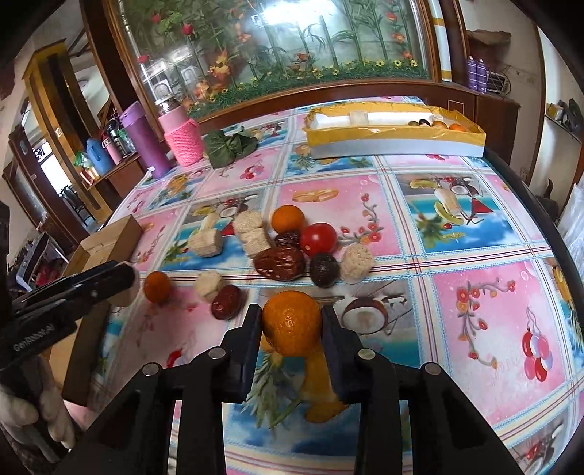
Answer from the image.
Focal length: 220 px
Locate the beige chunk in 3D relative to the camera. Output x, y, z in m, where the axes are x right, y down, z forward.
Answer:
[-0.069, 0.030, 0.184]
